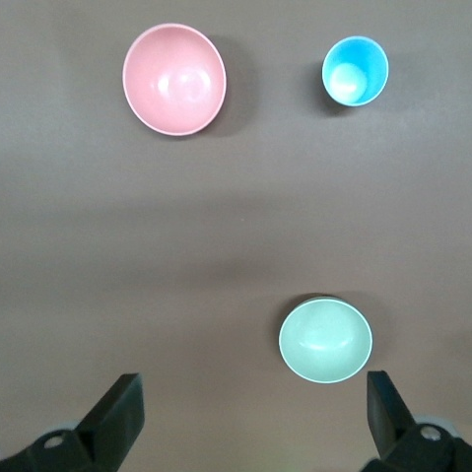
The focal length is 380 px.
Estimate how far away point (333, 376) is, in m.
0.587
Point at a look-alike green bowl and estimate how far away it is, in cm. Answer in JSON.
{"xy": [325, 340], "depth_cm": 60.7}
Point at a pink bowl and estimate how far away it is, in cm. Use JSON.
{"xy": [175, 80], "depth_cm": 52.7}
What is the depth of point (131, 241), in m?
0.595
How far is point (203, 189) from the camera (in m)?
0.568
